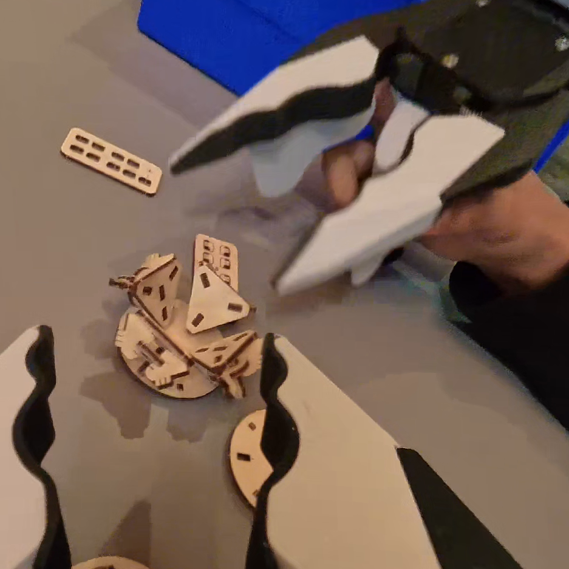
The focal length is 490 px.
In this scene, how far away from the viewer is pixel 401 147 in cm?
25.0

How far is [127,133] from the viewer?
0.298 m

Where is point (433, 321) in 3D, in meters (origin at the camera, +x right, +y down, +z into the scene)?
(0.089, 0.028, 0.344)

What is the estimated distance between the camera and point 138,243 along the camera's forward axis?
24.7 centimetres

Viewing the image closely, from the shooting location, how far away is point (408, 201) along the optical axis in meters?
0.200

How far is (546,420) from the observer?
1.115ft

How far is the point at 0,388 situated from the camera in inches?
3.63

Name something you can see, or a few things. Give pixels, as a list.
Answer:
- partly built wooden model (178, 338)

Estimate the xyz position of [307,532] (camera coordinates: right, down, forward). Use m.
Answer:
(0.004, 0.038, 0.072)

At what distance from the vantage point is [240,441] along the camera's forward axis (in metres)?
0.200

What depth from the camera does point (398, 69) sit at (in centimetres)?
24.7
